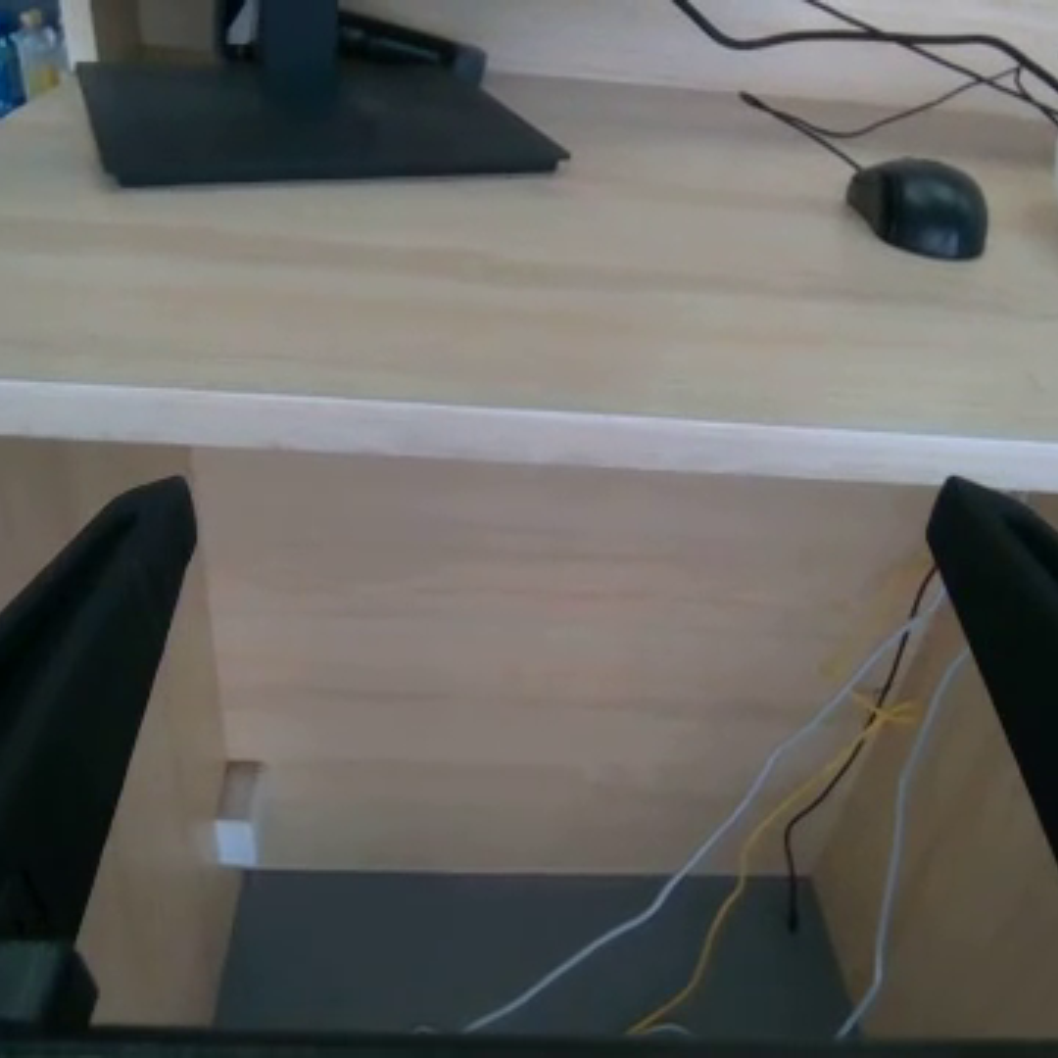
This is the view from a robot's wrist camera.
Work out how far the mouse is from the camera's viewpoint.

Around 0.427 m

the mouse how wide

Around 0.063 m

